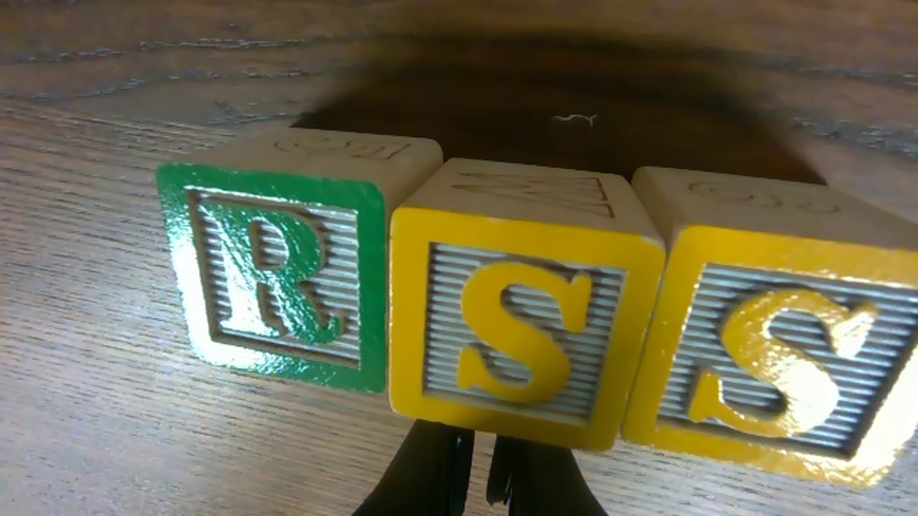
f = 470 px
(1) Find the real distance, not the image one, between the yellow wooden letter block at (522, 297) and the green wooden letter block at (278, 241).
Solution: About 3.1 cm.
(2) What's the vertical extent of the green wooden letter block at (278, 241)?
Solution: About 3.1 cm.
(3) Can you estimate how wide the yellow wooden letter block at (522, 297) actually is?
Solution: About 3.0 cm.
